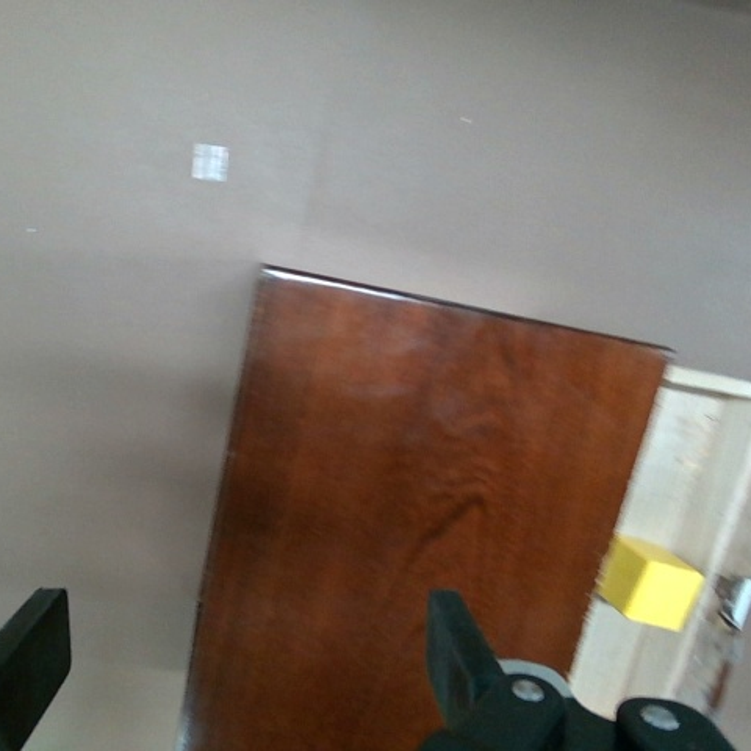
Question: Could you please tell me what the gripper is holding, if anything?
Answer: The gripper doesn't appear to be holding anything.

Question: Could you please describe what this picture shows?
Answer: A black gripper is near a reddish-brown wooden panel on a plain grey surface, with a yellow block resting on pale wood at the right.

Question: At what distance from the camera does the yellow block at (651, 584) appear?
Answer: about 17.7 in

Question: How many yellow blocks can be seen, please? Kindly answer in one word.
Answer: One

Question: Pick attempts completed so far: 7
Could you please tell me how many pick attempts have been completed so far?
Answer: So far, 7 pick attempts have been completed.

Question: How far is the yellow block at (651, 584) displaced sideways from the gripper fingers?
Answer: right: 11.1 in

